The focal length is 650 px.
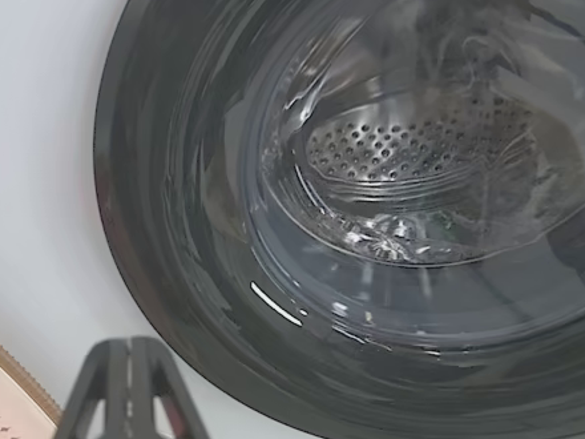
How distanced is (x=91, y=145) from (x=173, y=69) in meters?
0.094

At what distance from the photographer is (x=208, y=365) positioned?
0.523 metres

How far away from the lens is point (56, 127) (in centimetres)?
44.4

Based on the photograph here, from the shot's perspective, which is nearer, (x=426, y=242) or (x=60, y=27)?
(x=60, y=27)

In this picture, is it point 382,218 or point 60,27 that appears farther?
point 382,218

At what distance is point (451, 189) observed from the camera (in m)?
0.512

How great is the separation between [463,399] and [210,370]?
0.197 meters

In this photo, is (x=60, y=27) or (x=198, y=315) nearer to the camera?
(x=60, y=27)

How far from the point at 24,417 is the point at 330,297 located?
0.257 metres

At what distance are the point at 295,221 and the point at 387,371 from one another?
143mm

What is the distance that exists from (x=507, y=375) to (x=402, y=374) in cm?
7.5

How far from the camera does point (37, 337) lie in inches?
22.14

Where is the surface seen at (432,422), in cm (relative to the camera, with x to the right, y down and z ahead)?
(10.9, 16.2, 54.6)

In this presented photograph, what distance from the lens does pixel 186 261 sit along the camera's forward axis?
0.477m

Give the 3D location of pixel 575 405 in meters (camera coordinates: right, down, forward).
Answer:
(0.203, 0.138, 0.527)

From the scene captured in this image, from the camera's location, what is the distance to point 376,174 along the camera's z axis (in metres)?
0.503

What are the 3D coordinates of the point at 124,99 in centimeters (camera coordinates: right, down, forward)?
(-10.7, -7.8, 40.9)

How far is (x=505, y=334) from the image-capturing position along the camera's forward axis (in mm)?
535

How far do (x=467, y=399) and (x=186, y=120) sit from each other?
1.016 ft

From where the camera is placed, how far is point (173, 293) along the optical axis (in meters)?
0.488

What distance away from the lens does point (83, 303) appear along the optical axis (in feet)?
1.761
